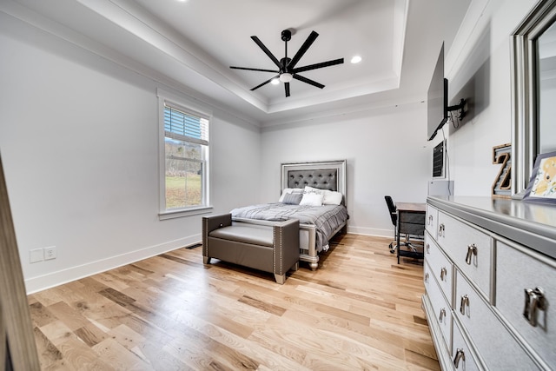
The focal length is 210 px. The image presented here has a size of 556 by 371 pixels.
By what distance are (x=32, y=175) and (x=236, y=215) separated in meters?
2.09

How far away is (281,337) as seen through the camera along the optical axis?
148 cm

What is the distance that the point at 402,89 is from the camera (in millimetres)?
3428

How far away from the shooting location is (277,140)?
5.16 meters

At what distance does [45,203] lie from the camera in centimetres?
212

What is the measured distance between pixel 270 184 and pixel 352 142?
6.94 ft

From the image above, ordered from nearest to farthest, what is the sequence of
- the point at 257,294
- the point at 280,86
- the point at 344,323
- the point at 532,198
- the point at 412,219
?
1. the point at 532,198
2. the point at 344,323
3. the point at 257,294
4. the point at 412,219
5. the point at 280,86

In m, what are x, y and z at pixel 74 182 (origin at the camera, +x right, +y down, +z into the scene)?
(-2.19, -0.03, 2.30)

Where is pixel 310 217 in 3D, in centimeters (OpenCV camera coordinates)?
(40, 40, 264)

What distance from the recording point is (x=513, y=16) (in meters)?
1.40

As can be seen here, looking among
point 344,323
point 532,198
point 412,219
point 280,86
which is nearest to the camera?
point 532,198

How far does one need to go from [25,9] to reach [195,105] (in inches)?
75.9

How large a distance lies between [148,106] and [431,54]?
3.71 meters

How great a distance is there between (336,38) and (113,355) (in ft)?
12.1

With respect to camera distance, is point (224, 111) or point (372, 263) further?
point (224, 111)

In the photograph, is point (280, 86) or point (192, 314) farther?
point (280, 86)

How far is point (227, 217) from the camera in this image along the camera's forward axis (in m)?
2.95

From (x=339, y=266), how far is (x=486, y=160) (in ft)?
5.84

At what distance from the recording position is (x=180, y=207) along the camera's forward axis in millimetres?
3510

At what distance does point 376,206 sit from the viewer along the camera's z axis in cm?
407

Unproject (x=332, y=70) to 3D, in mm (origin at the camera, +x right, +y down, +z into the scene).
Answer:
(867, -1830, 3408)

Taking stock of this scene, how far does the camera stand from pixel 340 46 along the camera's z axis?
2.86 metres

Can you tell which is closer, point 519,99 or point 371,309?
point 519,99
